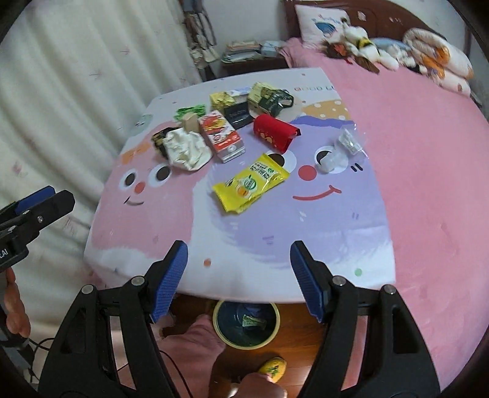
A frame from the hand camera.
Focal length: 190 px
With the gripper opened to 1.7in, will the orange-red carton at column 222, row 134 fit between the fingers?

no

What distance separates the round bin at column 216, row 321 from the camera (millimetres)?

Close to 547mm.

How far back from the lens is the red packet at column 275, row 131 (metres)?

Depth: 0.335m.

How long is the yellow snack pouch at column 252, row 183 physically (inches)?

It comes to about 4.6in.

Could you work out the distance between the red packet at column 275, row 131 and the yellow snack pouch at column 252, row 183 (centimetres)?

I get 11.1cm.

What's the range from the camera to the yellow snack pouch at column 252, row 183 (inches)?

12.1in or so.

